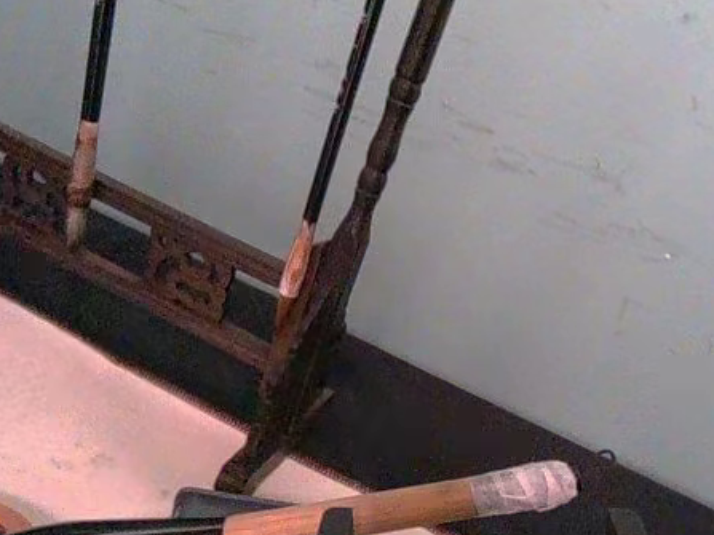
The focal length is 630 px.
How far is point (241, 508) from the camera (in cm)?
24.2
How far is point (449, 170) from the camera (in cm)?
43.4
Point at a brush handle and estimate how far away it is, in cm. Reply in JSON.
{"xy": [539, 487], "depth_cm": 20.2}
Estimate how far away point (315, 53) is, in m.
0.431
